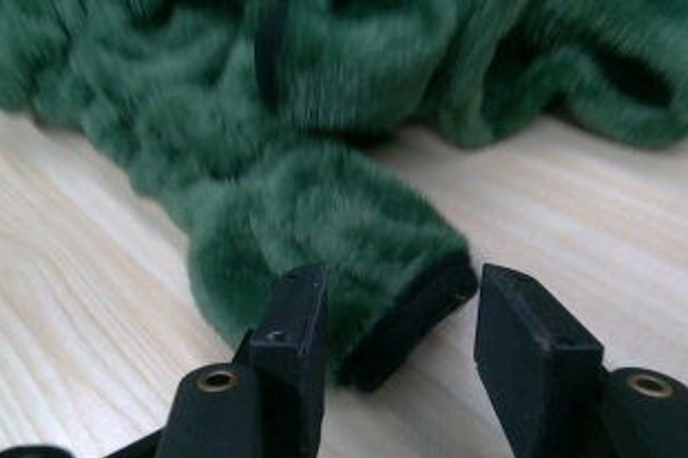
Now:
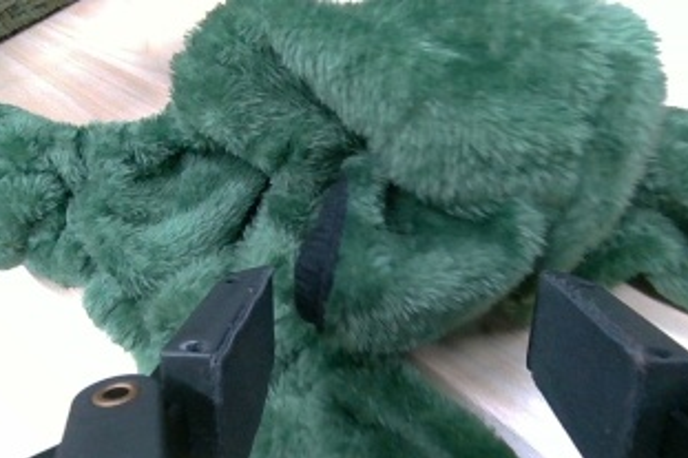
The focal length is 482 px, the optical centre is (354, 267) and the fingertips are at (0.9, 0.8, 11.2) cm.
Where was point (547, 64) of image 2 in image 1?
out of view
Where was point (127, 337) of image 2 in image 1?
[121, 152]
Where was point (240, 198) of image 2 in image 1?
[219, 41]
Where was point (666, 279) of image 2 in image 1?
[581, 99]
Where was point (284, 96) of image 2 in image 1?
out of view
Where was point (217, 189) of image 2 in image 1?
[202, 34]
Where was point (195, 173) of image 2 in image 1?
[183, 23]
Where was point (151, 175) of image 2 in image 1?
[144, 20]
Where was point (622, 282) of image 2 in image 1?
[546, 104]
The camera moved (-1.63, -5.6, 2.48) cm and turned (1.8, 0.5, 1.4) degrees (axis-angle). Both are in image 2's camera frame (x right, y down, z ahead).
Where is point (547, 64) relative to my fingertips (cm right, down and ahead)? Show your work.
Match in image 1: out of view, so can't triangulate
Depth by eye ≈ 11.2 cm
Right of the camera = (x - centre x) × depth / focal length = (547 - 354) × 11.2 / 482 = 4.5 cm
Down from the camera = (y - centre y) × depth / focal length = (64 - 267) × 11.2 / 482 = -4.7 cm
Offset = (right, down, depth) - fingertips = (4.5, -4.7, 11.2) - (0.9, 0.8, 11.2) = (3.6, -5.5, 0.0) cm
Would the fingertips close on that exact spot? no
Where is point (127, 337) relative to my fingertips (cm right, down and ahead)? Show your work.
Match in image 1: (121, 152)
Lens distortion: small
With the camera's turn undone = (121, 152) rotated by (-1.8, -0.5, -1.4) degrees = (115, 173)
Parallax in y = 173 - 337 = -164 px
Pixels from centre = 173 - 267 = -94 px
Depth = (focal length × move down - pixels from centre × move ahead) / parallax = (482 × (-5.6) - (-94) × 2.48) / (-164) = (-2699.2 - (-233.12)) / (-164) = -2466.08 / (-164) = 15.0 cm
Right of the camera = (x - centre x) × depth / focal length = (127 - 354) × 15.0 / 482 = -7.1 cm
Down from the camera = (y - centre y) × depth / focal length = (337 - 267) × 15.0 / 482 = 2.2 cm
Offset = (right, down, depth) - fingertips = (-7.1, 2.2, 15.0) - (0.9, 0.8, 11.2) = (-8.0, 1.4, 3.8) cm
Would the fingertips close on that exact spot? no
